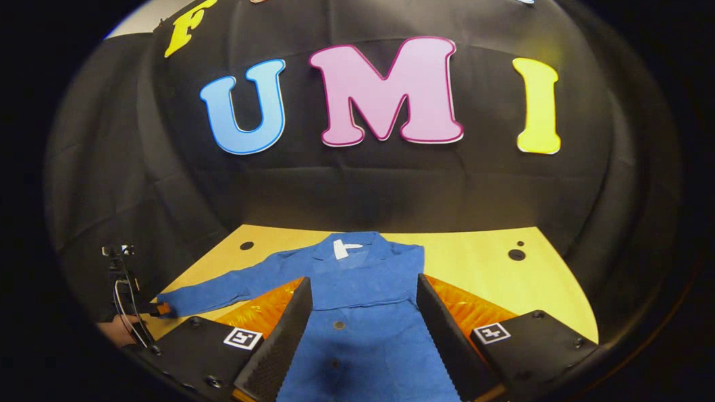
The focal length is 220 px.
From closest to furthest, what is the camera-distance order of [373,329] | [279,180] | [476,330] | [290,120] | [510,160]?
[476,330]
[373,329]
[510,160]
[290,120]
[279,180]

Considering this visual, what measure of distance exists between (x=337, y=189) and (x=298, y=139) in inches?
8.08

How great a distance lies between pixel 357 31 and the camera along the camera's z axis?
378 mm

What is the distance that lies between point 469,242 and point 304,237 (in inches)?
20.73

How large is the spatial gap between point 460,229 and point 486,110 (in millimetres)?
408

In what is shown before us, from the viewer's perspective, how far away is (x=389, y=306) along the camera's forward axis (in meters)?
0.385

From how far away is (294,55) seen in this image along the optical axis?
443 mm

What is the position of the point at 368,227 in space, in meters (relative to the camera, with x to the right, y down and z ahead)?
(0.035, 0.098, 0.694)

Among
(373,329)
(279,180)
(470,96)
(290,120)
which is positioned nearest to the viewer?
(373,329)

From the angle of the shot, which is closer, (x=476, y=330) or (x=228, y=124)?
(x=476, y=330)

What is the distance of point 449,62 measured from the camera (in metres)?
0.373

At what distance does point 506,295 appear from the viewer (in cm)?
34.7

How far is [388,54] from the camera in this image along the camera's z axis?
397mm

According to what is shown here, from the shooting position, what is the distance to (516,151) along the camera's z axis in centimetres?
44.7

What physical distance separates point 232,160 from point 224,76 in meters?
0.348

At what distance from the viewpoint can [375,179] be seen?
593 millimetres

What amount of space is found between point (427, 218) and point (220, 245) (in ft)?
2.420

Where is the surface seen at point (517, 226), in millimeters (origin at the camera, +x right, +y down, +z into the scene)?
(526, 102, 565)

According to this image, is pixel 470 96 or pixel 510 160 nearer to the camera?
pixel 470 96

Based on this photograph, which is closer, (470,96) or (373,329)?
(373,329)

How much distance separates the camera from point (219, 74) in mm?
497

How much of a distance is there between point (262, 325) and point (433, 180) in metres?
0.552

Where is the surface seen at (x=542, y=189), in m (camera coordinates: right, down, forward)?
(0.562, -0.033, 0.476)
